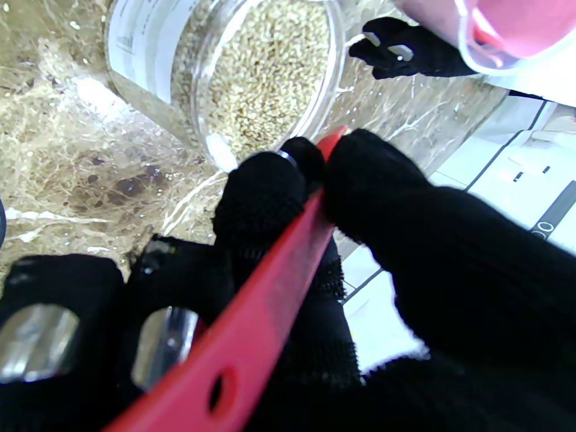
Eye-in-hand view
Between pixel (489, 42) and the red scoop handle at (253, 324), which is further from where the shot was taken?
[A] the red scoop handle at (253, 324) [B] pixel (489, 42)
B
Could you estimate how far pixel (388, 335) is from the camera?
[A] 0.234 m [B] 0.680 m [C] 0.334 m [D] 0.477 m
B
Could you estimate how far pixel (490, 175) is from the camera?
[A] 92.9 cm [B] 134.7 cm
A
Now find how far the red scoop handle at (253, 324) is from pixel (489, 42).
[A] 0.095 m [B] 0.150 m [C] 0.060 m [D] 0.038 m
B
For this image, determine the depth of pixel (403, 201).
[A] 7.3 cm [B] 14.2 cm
A
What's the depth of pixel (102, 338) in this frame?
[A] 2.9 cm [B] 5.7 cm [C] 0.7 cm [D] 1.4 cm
B
